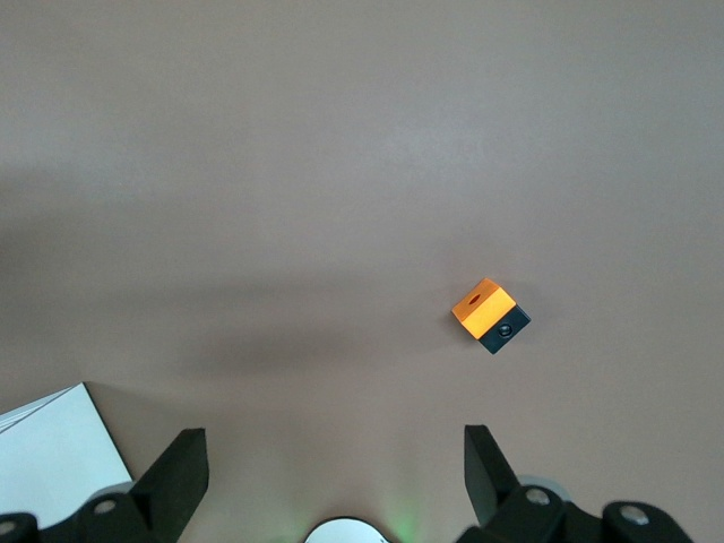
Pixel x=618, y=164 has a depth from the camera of six hundred twenty millimetres.
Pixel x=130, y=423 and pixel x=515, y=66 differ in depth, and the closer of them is pixel x=515, y=66.
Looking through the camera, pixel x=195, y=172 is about six hundred twenty-nine millimetres away.
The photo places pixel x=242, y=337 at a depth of six hundred sixty-nine millimetres.
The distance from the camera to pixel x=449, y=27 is five hundred ninety-two millimetres.
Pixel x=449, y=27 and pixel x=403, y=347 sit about four hundred fifty-nine millimetres from each other.
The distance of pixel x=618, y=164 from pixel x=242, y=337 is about six hundred six millimetres.
